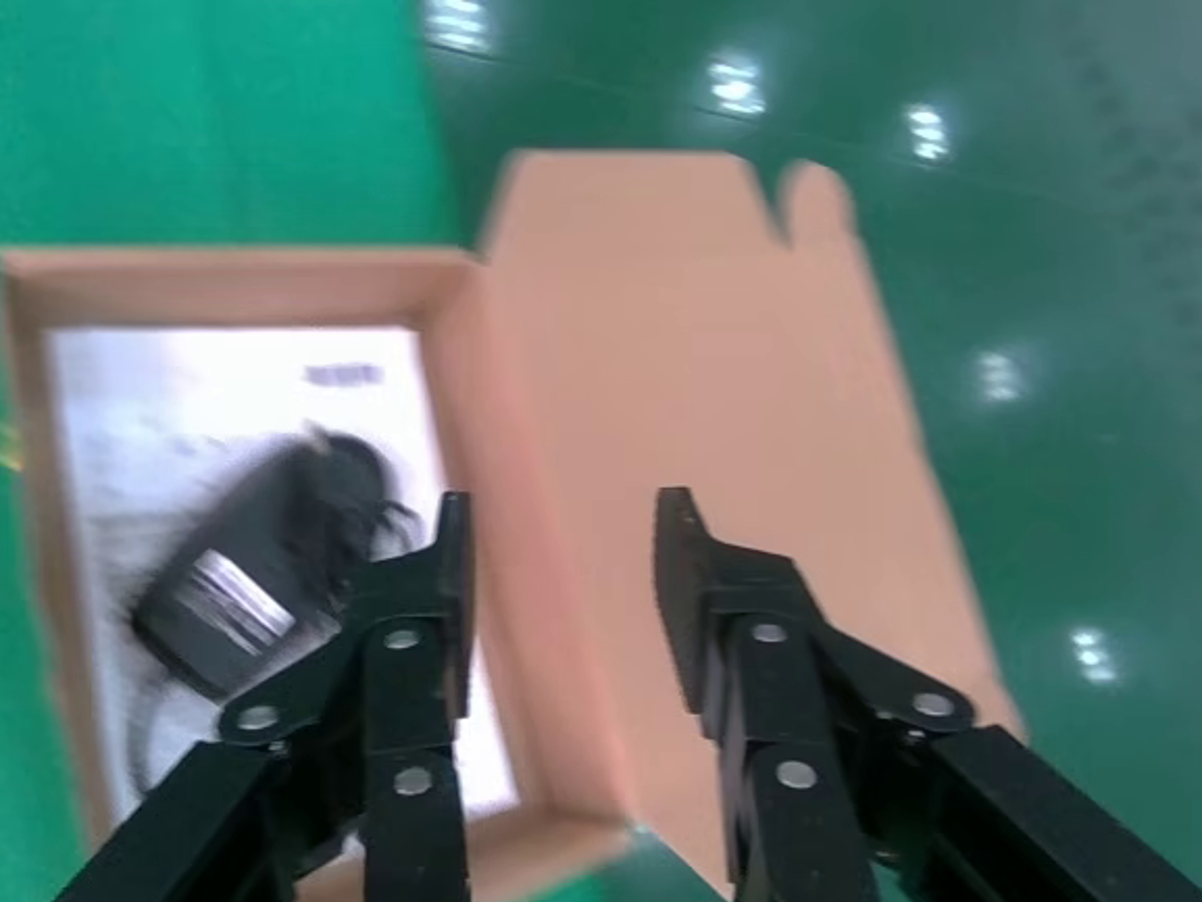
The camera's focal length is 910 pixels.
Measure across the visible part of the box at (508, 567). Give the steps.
Physical span ≈ 24.9 cm
Opposite edges: (450, 249), (566, 878)
Span in the image = √((566 − 450)² + (878 − 249)²) = 640 px
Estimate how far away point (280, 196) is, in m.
0.398
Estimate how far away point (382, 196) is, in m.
0.426
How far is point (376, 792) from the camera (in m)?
0.092
